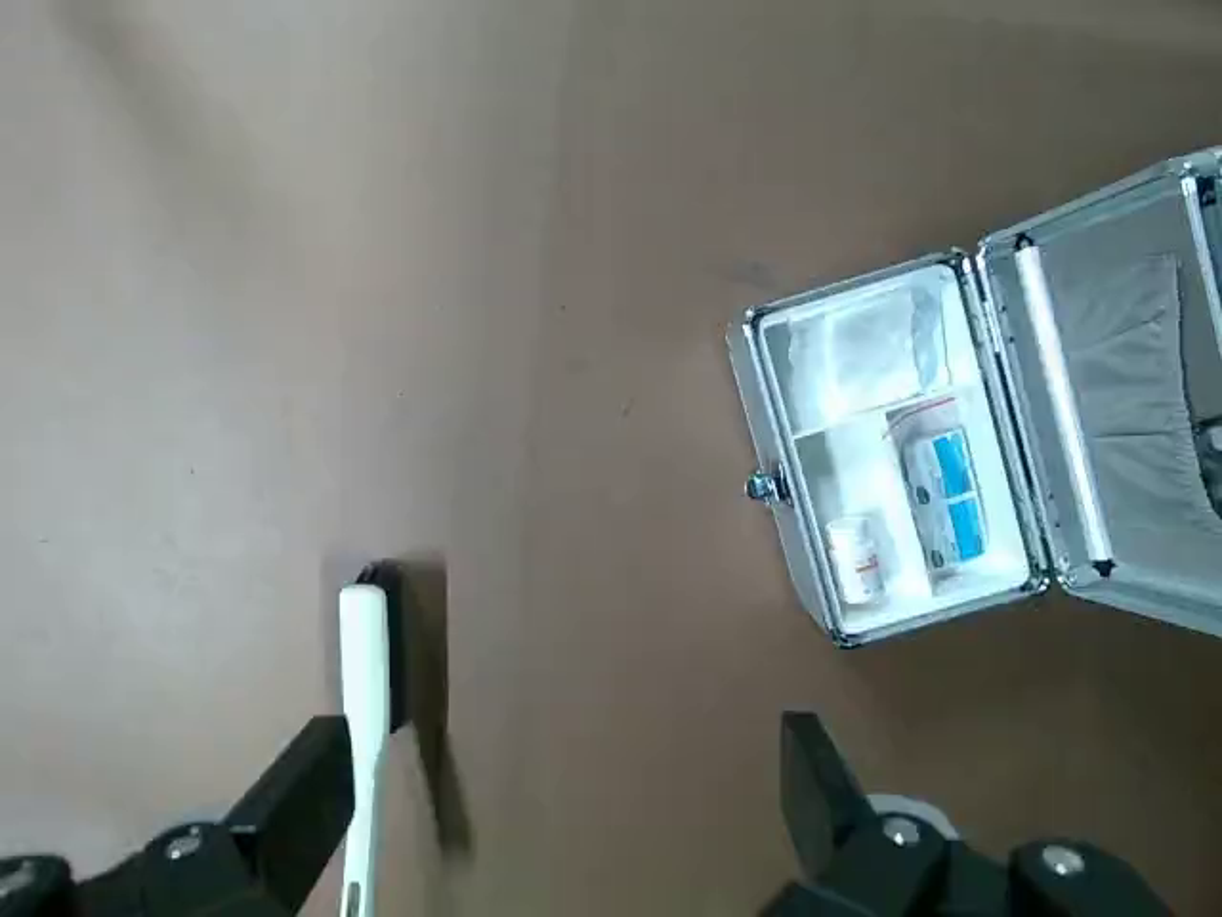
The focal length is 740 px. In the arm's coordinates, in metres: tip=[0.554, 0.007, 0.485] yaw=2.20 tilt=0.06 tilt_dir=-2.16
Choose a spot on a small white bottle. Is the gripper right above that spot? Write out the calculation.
Small white bottle: pixel (854, 554)
Spot straight below the gripper: (617, 491)
Error right in the image ≈ 0.170 m
Error up in the image ≈ -0.036 m
Image right, in the arm's axes = (cos(yaw), sin(yaw)) = (cos(2.20), sin(2.20)) = (-0.589, 0.808)
Image up, in the arm's axes = (-sin(yaw), cos(yaw)) = (-0.808, -0.589)
Move = error right * image right + error up * image up = 0.170 * (-0.589, 0.808) + (-0.036) * (-0.808, -0.589) = (-0.071, 0.159) m
New position = tip + move = (0.554, 0.007) + (-0.071, 0.159) = (0.483, 0.166) m
Distance to move = sqrt((-0.071)^2 + 0.159^2) = 0.174 m
Lined up (within 0.02 m)? 0.174 >= 0.02, so no
